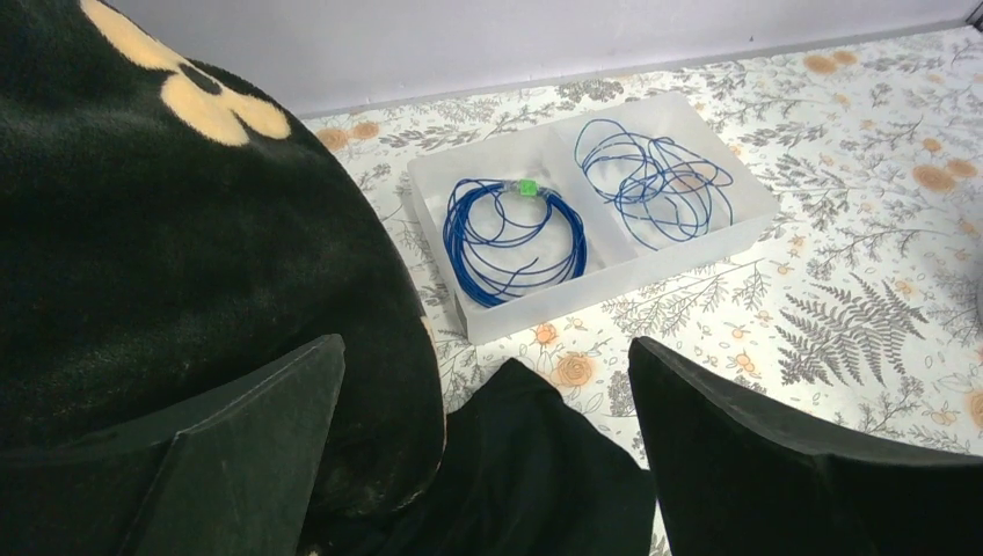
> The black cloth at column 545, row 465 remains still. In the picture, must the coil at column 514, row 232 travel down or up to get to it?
down
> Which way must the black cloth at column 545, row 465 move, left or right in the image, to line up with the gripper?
left
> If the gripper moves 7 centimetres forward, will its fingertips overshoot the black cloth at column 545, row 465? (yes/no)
yes
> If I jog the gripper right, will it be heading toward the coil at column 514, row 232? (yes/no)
yes
